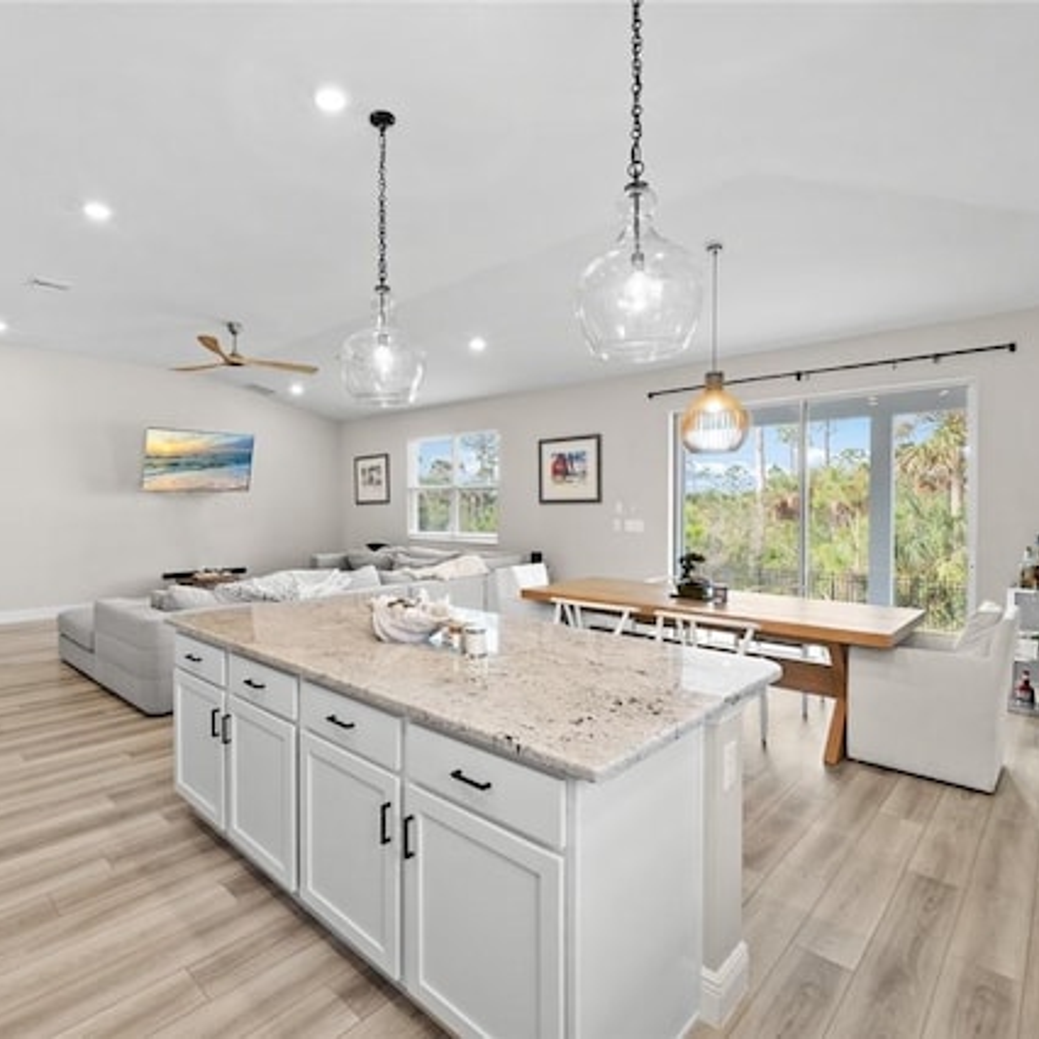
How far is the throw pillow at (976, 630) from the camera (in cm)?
311.1
